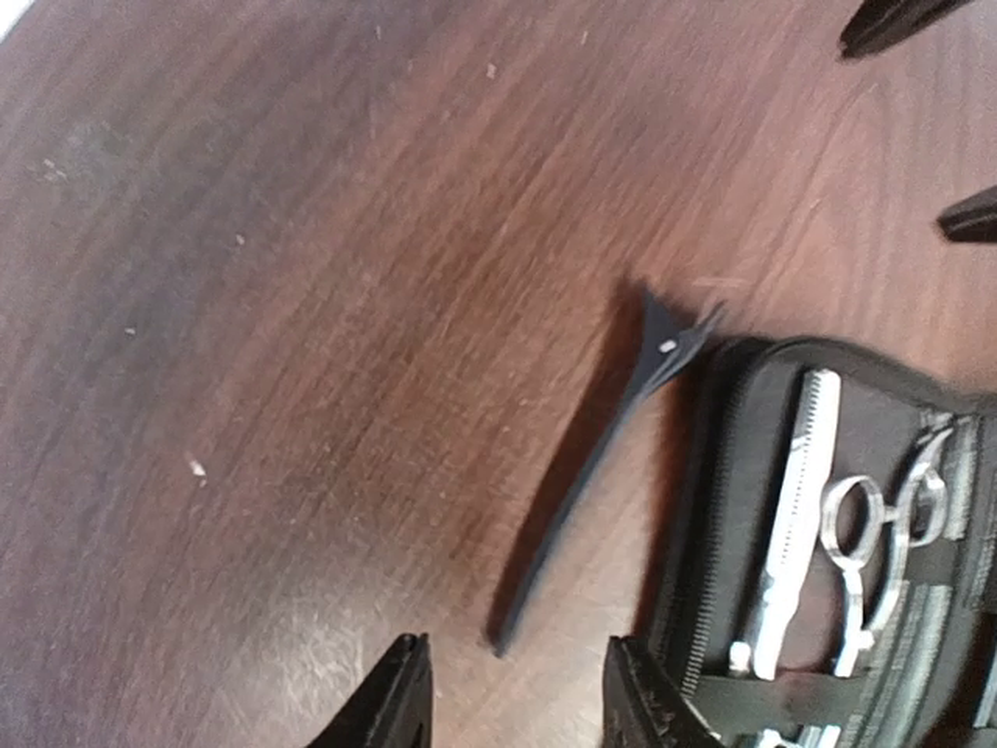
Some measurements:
If the black pouch seen at (x=912, y=692) is the target, is a rightward correction in the camera view the wrong move?
Answer: No.
If you had to nudge the black pouch seen at (x=912, y=692) out of the gripper's reach, which direction, right or left, in the camera frame would you nudge it?
Answer: Right.
